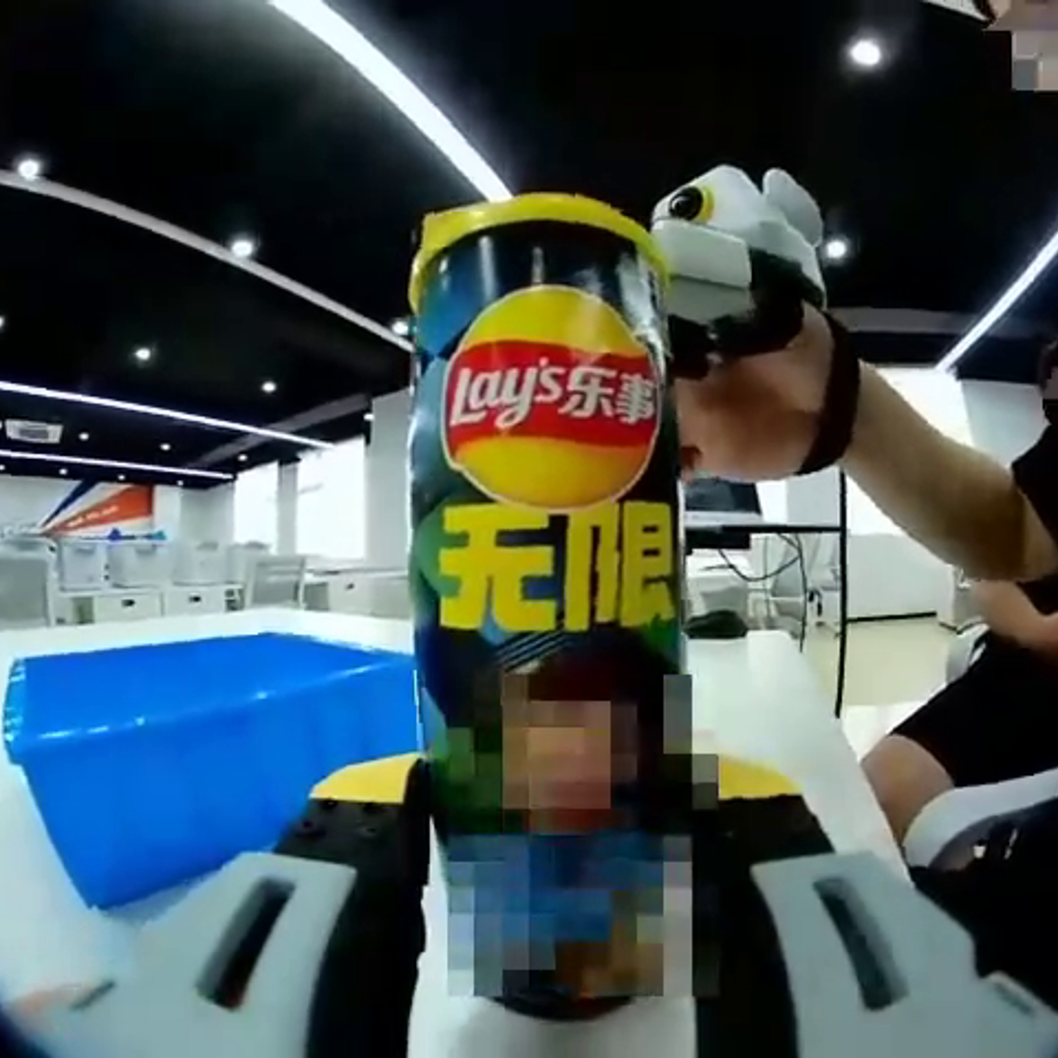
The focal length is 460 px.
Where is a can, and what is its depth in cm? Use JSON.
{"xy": [543, 450], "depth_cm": 8.5}
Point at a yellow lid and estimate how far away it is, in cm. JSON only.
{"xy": [444, 230], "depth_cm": 9.2}
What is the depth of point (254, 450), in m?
5.259
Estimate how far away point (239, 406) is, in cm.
428.8
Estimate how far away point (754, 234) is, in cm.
14.8
